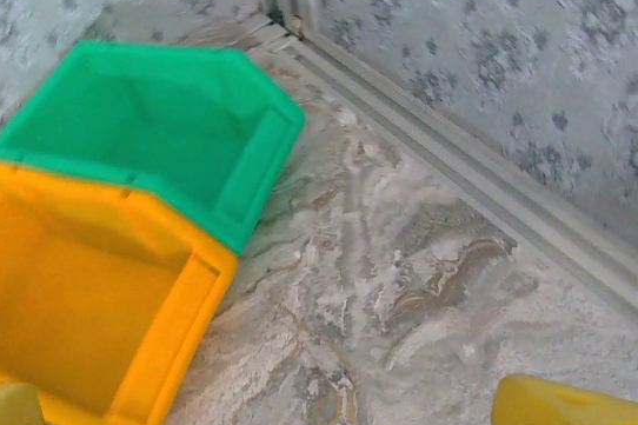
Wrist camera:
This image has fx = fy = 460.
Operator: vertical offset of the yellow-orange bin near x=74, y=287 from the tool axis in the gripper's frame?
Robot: You'd move 0.104 metres down.
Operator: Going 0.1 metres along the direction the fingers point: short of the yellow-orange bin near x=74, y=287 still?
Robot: Yes.
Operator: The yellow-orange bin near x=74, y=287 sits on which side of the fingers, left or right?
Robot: Confirmed: left.
